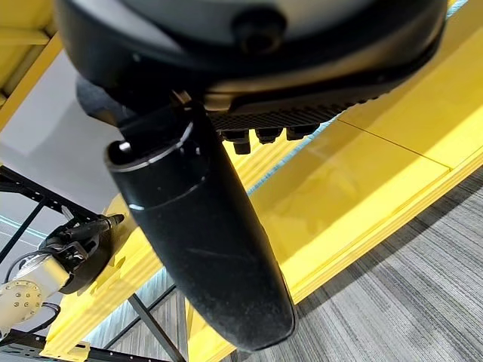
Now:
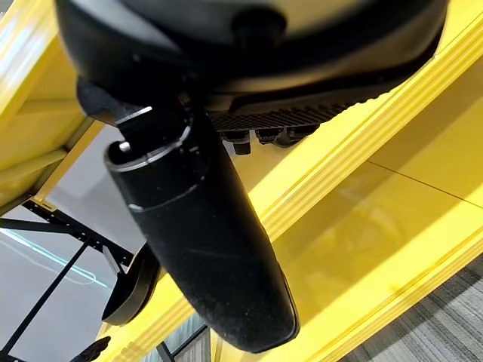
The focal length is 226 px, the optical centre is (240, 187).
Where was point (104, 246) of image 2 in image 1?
[63, 207]
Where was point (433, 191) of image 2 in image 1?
[396, 148]
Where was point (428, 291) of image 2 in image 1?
[381, 239]
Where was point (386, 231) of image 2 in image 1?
[350, 185]
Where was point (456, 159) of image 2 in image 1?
[420, 117]
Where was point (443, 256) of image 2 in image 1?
[398, 207]
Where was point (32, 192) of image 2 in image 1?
out of view
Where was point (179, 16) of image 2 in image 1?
on the gripper
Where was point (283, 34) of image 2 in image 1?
on the gripper
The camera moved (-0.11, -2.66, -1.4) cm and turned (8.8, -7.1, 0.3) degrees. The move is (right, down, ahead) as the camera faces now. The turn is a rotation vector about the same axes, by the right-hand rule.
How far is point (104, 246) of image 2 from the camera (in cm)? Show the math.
Same point in image 1: (63, 207)
Lens distortion: small
Corrected for the turn = (63, 207) rotated by (-8.8, 7.1, -0.3) degrees = (101, 240)
Shift in y = 240 - 246 = -6 px, too small to triangulate
Depth ≈ 81.2 cm
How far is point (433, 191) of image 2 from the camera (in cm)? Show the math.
Same point in image 1: (396, 148)
Lens distortion: small
Corrected for the turn = (396, 148) rotated by (-8.8, 7.1, -0.3) degrees = (438, 180)
Shift in y = 180 - 191 = -11 px
Pixels from centre = 180 - 187 = -7 px
Depth = (focal length × move down - pixels from centre × move ahead) / shift = (226 × (-2.66) - (-7) × (-1.4)) / (-11) = (-601.16 - 9.8) / (-11) = -610.96 / (-11) = 55.5 cm
